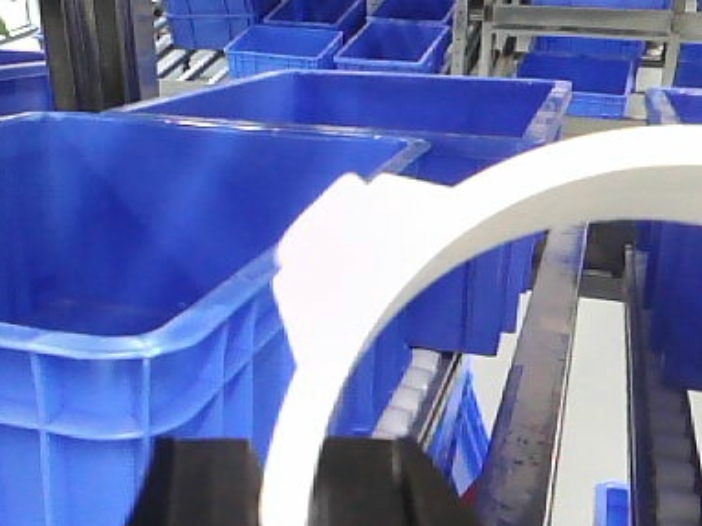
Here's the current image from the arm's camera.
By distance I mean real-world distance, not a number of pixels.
What is the Euclidean distance between point (72, 525) and point (0, 127)? A rough figure will do.
=> Approximately 42 centimeters
Going by depth from the camera, is point (0, 127) the nearer one relative to point (358, 400)? Return a boolean.
=> False
Compute the depth of point (209, 495) in camera coordinates. A rough figure will do.
=> Approximately 9 centimeters
Depth estimate for point (669, 446), please. A rough figure will do.
=> Approximately 58 centimeters
What's the depth to point (235, 125)? A rough figure will do.
=> Approximately 65 centimeters
Which lies at the greater depth: point (72, 525) or point (290, 413)?
=> Point (72, 525)
